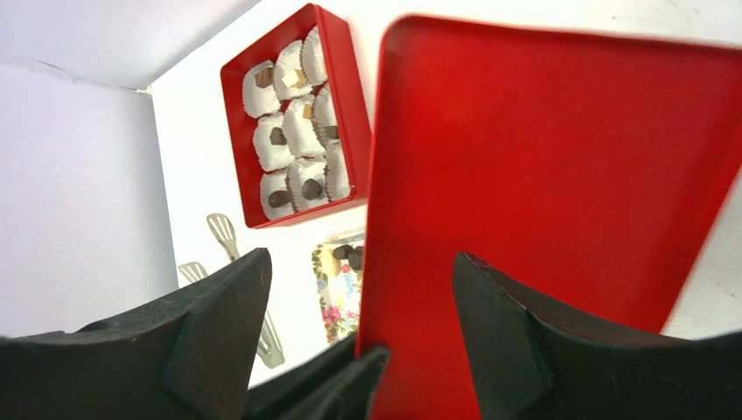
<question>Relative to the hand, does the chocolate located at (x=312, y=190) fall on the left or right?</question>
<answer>Pretty sure it's left.</answer>
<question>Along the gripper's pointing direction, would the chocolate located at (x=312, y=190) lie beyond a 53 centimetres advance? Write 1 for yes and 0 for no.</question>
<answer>0</answer>
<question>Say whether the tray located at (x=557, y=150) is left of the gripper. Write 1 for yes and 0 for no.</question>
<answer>0</answer>
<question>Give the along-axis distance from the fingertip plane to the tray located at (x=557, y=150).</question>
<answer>Looks like 6.1 centimetres.</answer>
